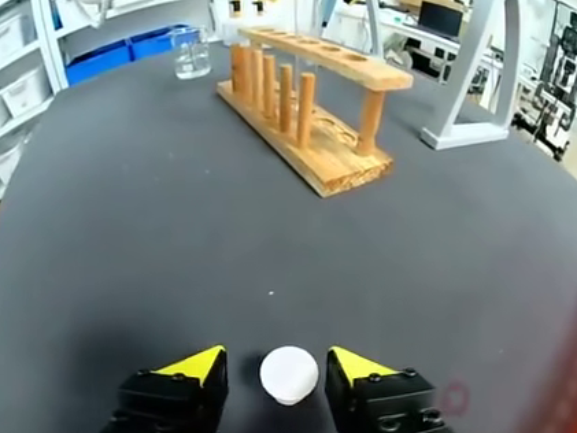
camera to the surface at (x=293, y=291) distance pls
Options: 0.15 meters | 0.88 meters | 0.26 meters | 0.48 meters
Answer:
0.15 meters
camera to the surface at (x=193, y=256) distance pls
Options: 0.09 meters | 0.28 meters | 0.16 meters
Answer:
0.16 meters
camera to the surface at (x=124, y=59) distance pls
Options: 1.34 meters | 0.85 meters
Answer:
1.34 meters
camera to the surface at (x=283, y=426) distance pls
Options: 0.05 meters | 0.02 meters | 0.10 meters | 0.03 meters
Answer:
0.10 meters
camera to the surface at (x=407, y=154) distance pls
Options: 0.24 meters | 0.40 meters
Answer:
0.24 meters
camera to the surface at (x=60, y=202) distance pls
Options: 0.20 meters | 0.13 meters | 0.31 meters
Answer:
0.20 meters
